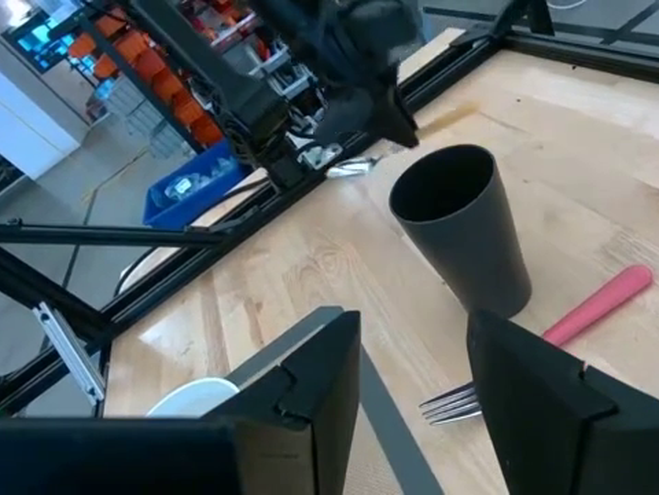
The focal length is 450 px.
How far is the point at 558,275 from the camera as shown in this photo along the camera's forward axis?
34.8 cm

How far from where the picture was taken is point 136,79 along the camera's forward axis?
7.750 ft

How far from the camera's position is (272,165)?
0.635m

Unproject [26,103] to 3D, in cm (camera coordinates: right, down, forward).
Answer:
(-292.5, -139.2, 457.9)

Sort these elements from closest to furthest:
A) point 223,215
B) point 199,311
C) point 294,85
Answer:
point 199,311
point 223,215
point 294,85

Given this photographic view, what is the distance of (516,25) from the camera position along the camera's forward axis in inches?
24.63

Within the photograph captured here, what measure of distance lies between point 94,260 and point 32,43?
264.6 centimetres

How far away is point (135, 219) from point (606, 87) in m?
3.240

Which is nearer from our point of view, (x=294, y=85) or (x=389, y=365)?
(x=389, y=365)

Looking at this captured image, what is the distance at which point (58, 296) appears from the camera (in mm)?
633

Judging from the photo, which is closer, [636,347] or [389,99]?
[636,347]

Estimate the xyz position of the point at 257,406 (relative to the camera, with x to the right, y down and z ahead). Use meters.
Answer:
(-0.010, 0.022, 0.061)

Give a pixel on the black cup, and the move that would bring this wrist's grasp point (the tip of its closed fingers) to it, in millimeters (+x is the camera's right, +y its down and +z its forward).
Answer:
(463, 226), offset (64, -33, 167)

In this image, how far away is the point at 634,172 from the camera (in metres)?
0.370

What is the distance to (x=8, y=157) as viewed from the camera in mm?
4718

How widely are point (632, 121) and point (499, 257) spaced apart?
24.5 centimetres

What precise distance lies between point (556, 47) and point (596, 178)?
0.245 meters

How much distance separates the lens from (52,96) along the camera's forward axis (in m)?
4.743
